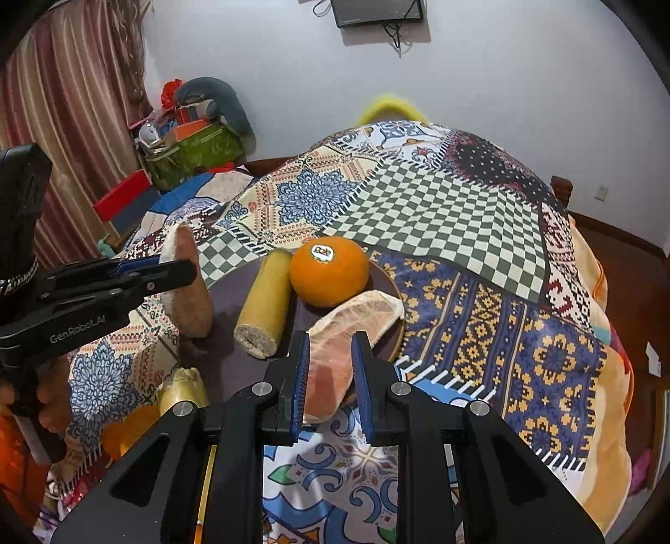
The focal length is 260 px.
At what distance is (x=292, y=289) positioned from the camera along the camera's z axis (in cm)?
24.0

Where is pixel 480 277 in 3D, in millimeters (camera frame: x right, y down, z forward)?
(145, 0, 215)

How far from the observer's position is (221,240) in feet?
0.994

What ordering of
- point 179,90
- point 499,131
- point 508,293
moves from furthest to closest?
point 179,90, point 499,131, point 508,293

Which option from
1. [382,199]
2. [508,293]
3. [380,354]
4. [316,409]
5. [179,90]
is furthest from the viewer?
[179,90]

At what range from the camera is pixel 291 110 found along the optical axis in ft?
4.064

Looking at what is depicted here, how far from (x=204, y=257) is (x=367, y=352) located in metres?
0.258

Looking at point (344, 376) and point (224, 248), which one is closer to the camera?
point (344, 376)

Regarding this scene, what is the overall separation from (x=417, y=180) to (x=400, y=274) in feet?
0.626

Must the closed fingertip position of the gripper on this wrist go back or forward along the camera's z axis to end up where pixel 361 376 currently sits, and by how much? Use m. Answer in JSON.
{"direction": "back", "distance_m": 0.041}

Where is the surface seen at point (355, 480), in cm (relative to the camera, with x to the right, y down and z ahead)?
(1.6, 11.7, 11.5)

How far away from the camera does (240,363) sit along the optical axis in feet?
0.624

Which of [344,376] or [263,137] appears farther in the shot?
[263,137]

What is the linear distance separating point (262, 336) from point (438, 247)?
0.614 ft

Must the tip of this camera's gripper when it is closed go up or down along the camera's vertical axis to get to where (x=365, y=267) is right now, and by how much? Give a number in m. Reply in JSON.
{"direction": "up", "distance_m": 0.045}

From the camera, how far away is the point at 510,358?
15.4 cm

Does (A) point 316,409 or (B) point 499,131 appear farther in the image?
(B) point 499,131

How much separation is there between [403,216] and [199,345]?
265 millimetres

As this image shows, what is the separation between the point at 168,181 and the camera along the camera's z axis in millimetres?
1368

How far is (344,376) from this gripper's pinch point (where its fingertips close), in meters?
0.026

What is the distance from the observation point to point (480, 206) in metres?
0.287

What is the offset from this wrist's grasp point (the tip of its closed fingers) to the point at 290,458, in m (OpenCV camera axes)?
(-0.024, 0.076, 0.002)

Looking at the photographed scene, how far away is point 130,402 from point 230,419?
206mm

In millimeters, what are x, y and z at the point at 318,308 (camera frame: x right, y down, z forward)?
(-8, 27, 220)

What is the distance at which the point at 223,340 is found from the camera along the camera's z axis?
20.9cm

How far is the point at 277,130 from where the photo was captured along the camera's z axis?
1.367m

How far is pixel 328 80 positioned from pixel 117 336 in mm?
1367
